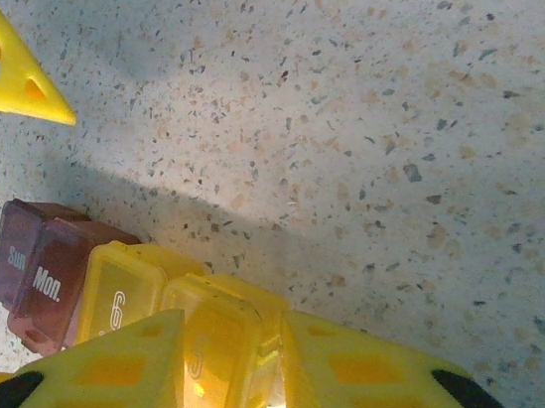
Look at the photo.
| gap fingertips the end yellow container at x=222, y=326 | 0.6 cm |
